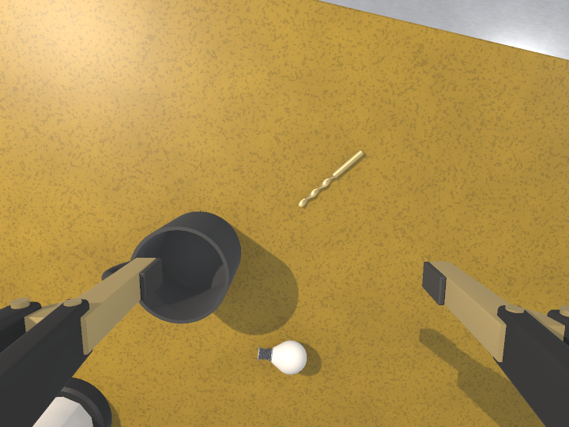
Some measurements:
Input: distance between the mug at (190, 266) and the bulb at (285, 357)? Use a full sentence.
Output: The estimated distance from the bulb at (285, 357) to the mug at (190, 266) is 128 millimetres.
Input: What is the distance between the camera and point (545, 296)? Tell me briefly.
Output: Point (545, 296) has a depth from the camera of 400 millimetres.
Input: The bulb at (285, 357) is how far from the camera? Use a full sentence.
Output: The camera sees the bulb at (285, 357) at a depth of 384 millimetres.
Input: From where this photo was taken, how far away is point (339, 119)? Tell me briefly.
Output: The image puts point (339, 119) at a depth of 376 millimetres.
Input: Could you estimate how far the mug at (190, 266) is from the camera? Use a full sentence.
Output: Looking through the camera, the mug at (190, 266) is about 397 millimetres away.
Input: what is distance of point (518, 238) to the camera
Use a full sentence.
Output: Seen from the camera, point (518, 238) lies at a depth of 391 millimetres.
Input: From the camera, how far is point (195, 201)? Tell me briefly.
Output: Point (195, 201) lies at roughly 391 millimetres from the camera.
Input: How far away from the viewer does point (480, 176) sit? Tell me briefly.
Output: Looking through the camera, point (480, 176) is about 382 millimetres away.
